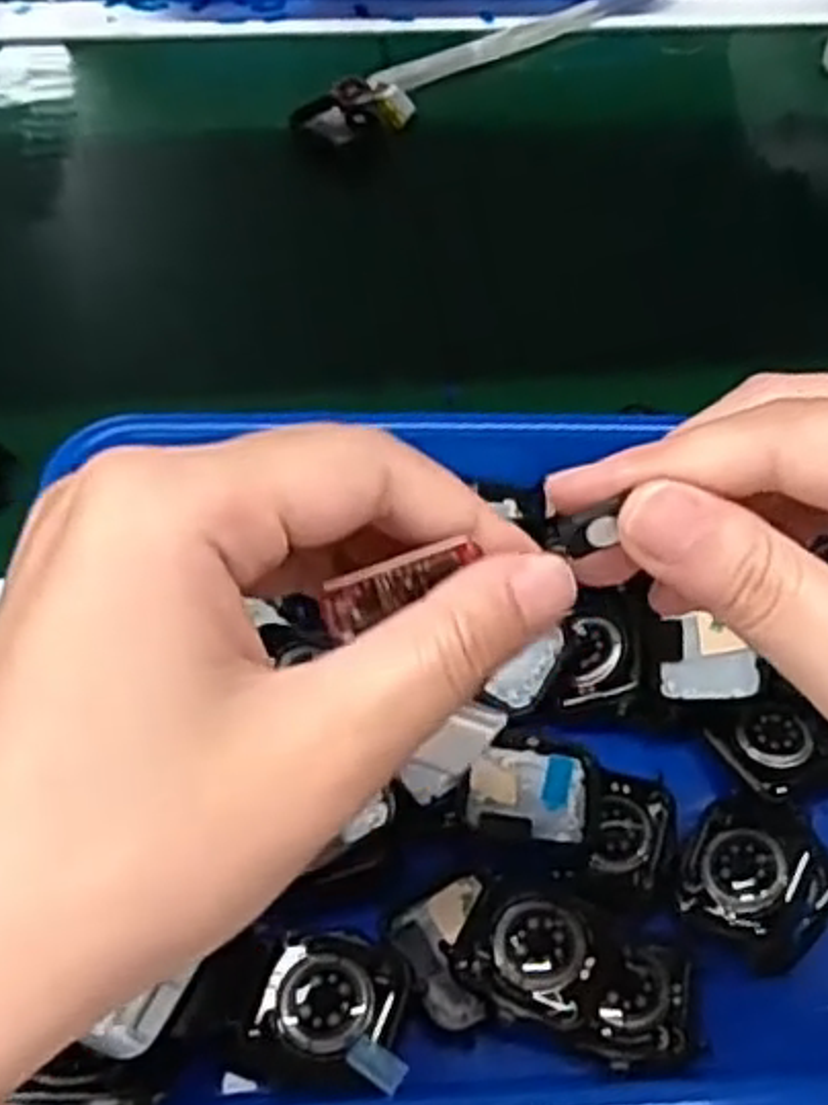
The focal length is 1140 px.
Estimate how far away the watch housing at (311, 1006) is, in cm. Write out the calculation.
Opposite edges: (246, 1017), (403, 1015)
Real size ≈ 4.2 cm
Size in the image = sqrt((403 - 246)^2 + (1017 - 1015)^2) = 157 px
Depth = focal length * real size / size in the image = 1140 * 4.2 / 157 = 30.5 cm
